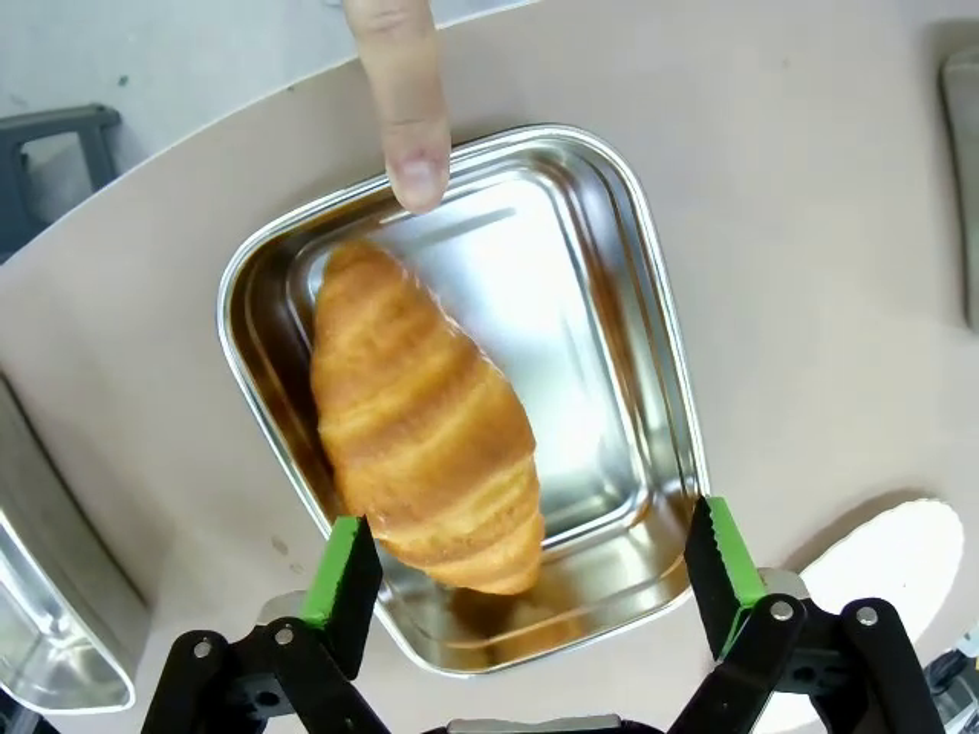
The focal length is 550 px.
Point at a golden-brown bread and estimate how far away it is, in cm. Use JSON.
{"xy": [426, 436], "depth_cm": 16.5}
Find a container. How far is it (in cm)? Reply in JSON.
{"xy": [539, 251], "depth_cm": 20.3}
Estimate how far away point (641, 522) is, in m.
0.24
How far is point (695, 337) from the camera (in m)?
0.23
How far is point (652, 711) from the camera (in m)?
0.31
